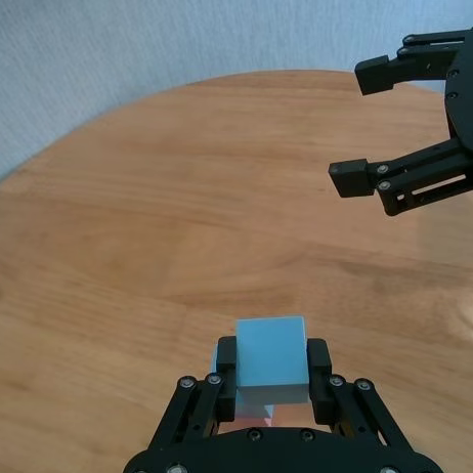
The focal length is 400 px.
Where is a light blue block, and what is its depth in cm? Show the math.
Pixel: (270, 343)
Endpoints: (269, 317), (274, 403)
Span in pixels = sqrt((274 - 269)^2 + (403 - 317)^2) = 86 px
Real span ≈ 3.6 cm
Depth = focal length * real span / span in pixels = 400 * 3.6 / 86 = 16.7 cm
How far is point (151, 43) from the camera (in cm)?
47.2
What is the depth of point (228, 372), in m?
0.155
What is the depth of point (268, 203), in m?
0.345
